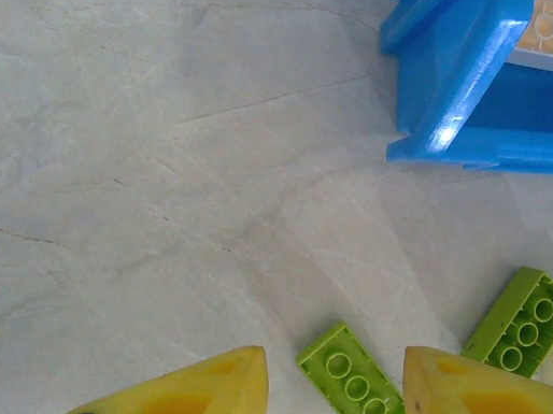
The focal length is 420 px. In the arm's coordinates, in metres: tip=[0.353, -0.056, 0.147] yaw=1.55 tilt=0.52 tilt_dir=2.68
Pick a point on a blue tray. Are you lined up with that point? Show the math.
Blue tray: pixel (456, 112)
Spot straight below the gripper: (273, 283)
Error right in the image ≈ 0.058 m
Error up in the image ≈ 0.070 m
Image right, in the arm's axes = (cos(yaw), sin(yaw)) = (cos(1.55), sin(1.55)) = (0.021, 1.000)
Image up, in the arm's axes = (-sin(yaw), cos(yaw)) = (-1.000, 0.021)
Move = error right · image right + error up · image up = 0.058 · (0.021, 1.000) + 0.070 · (-1.000, 0.021) = (-0.069, 0.059) m
New position = tip + move = (0.353, -0.056) + (-0.069, 0.059) = (0.284, 0.003) m
Distance to move = √((-0.069)² + 0.059²) = 0.091 m
Lined up (within 0.02 m)? 0.091 ≥ 0.02, so no
